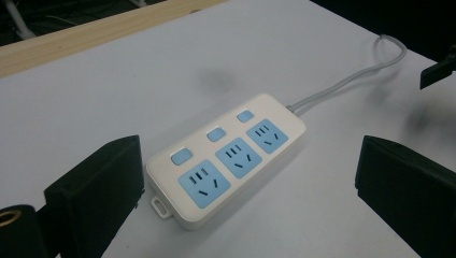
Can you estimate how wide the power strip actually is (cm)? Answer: 7.0
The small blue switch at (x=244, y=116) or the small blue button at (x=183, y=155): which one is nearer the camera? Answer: small blue button
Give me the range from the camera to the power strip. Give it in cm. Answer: 20.9
